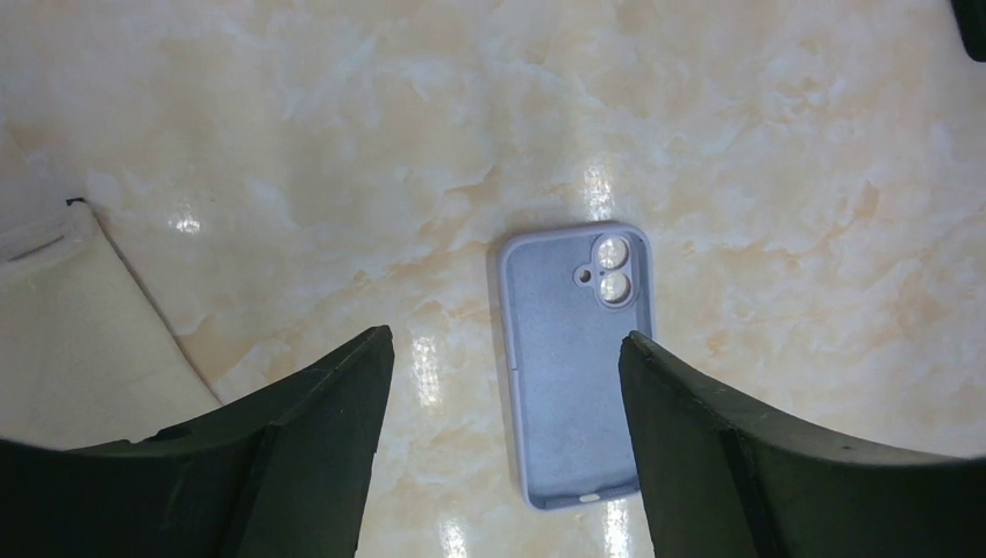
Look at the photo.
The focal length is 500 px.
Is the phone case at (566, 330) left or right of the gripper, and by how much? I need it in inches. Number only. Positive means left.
-1.3
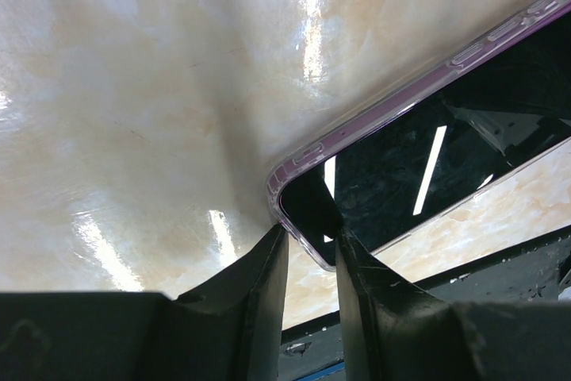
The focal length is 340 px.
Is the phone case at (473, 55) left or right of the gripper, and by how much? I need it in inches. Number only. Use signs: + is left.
-2.3
